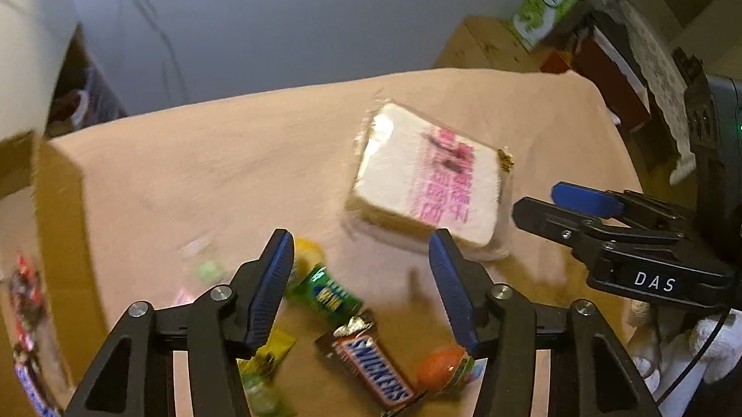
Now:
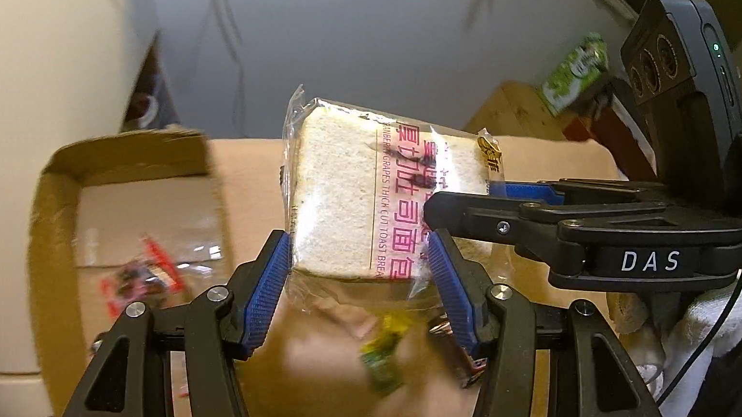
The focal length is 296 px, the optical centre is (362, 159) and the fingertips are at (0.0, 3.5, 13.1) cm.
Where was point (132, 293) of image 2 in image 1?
[14, 304]
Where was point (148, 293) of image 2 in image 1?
[21, 304]
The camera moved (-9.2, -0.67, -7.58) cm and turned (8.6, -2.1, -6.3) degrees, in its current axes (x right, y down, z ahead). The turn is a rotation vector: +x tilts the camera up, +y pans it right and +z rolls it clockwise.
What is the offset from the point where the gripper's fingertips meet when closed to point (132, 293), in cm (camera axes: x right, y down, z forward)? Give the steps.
Match in image 1: (14, 304)
Lens distortion: too large to triangulate
Depth ≈ 13.7 cm
Right of the camera ≈ -15.2 cm
Down from the camera ≈ 8.9 cm
Offset = (right, down, depth) - fingertips = (-15.2, 8.9, 13.7) - (0.0, 3.5, 13.1) = (-15.2, 5.4, 0.6) cm
Is that point where the fingertips would close? no
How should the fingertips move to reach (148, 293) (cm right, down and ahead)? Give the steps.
Match in image 1: (21, 304)
Lens distortion: too large to triangulate
Depth ≈ 14.2 cm
Right of the camera ≈ -14.1 cm
Down from the camera ≈ 8.8 cm
Offset = (right, down, depth) - fingertips = (-14.1, 8.8, 14.2) - (0.0, 3.5, 13.1) = (-14.1, 5.3, 1.1) cm
Is that point where the fingertips would close? no
